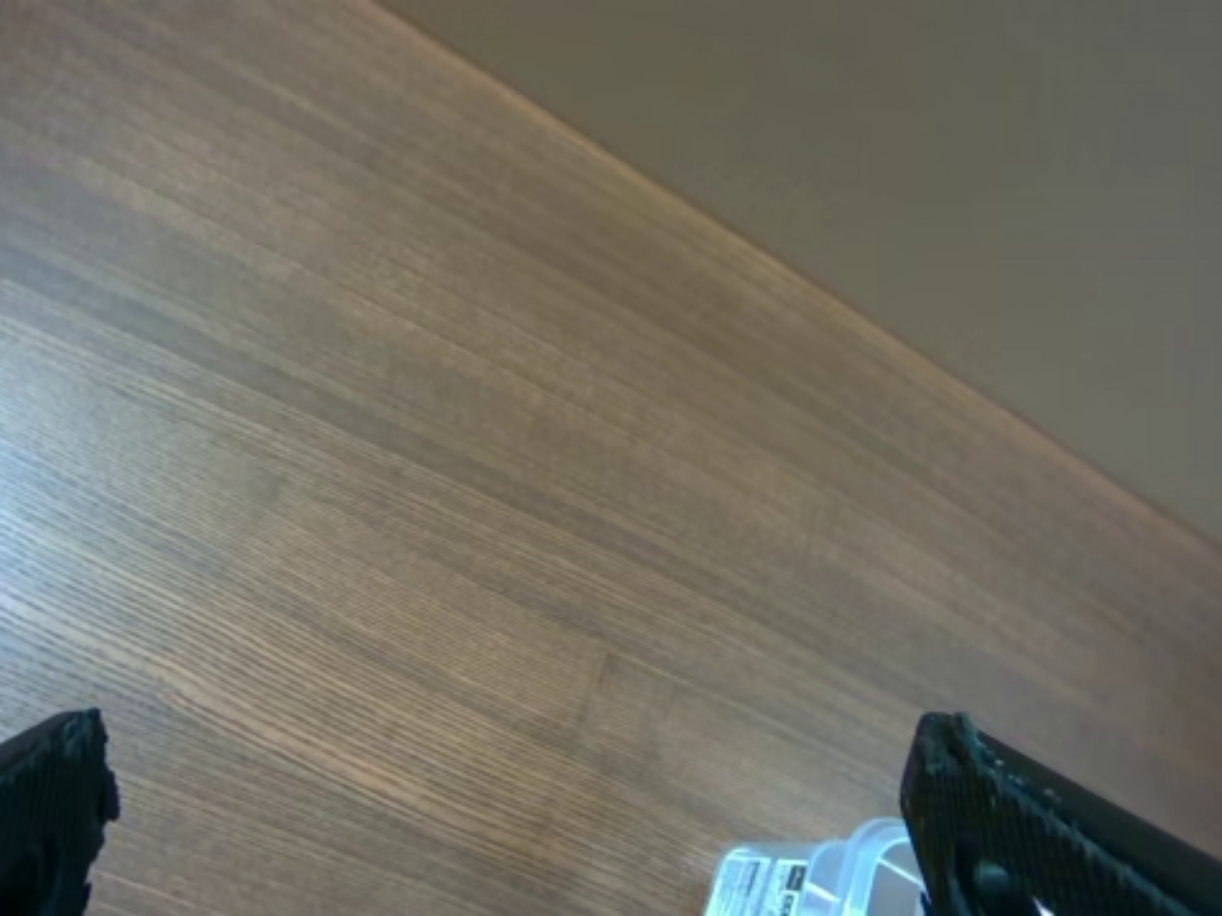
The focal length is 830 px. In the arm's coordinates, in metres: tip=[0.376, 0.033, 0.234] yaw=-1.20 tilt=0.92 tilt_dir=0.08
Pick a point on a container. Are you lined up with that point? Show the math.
Container: at (843, 879)
Spot straight below the gripper: (268, 796)
Gap right in the image ≈ 0.183 m
Gap up in the image ≈ -0.024 m
Image right, in the arm's axes = (cos(yaw), sin(yaw)) = (cos(-1.20), sin(-1.20)) = (0.362, -0.932)
Image up, in the arm's axes = (-sin(yaw), cos(yaw)) = (0.932, 0.362)
Move = gap right × image right + gap up × image up = 0.183 × (0.362, -0.932) + (-0.024) × (0.932, 0.362) = (0.044, -0.179) m
New position = tip + move = (0.376, 0.033) + (0.044, -0.179) = (0.420, -0.146) m
Distance to move = √(0.044² + (-0.179)²) = 0.184 m
Lined up (within 0.02 m)? 0.184 ≥ 0.02, so no
